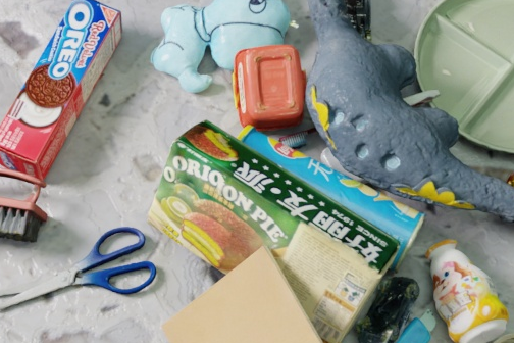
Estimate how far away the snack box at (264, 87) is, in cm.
100.9
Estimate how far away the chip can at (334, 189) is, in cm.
98.0
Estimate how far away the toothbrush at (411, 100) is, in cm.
103.6
